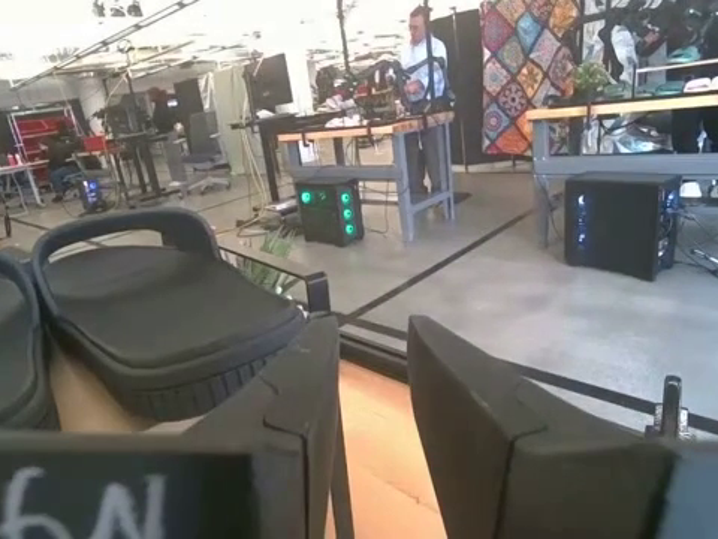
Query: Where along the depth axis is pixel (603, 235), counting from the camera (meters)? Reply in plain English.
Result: It's 2.51 m away.
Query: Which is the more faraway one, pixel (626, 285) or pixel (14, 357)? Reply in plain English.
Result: Looks like pixel (626, 285).
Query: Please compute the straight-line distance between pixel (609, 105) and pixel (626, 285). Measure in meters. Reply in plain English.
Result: Best guess: 0.87 m.
